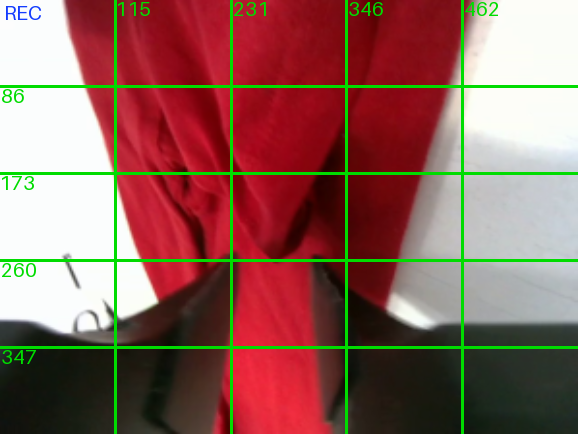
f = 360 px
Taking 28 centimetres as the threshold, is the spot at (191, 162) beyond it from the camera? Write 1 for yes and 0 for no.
0
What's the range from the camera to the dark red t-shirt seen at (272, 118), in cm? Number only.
11.4
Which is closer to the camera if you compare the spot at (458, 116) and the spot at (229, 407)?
spot at (458, 116)
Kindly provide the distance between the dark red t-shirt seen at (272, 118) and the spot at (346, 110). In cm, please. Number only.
2.4
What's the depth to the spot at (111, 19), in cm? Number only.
17.6
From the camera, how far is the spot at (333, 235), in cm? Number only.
14.8
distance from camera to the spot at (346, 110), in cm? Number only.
11.2
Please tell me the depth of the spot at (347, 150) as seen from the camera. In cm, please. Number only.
12.4
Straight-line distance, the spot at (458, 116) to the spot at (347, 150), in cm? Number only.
3.8
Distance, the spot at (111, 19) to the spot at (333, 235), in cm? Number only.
15.5
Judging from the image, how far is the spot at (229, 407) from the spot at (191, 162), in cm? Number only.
28.8
